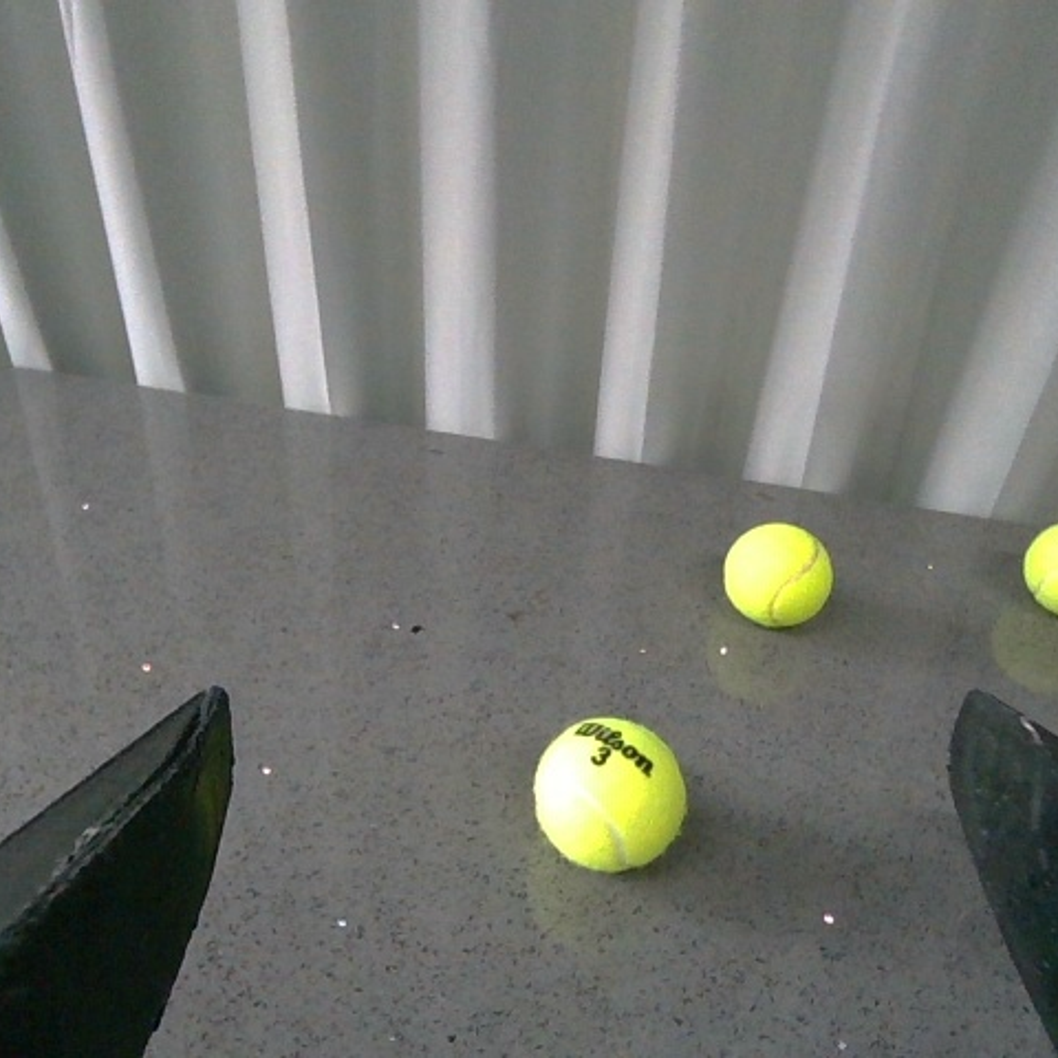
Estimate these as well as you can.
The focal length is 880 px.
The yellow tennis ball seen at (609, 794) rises 7cm from the tabletop.
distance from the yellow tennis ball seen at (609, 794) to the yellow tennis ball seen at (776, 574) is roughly 23cm
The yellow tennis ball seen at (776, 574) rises 6cm from the tabletop.
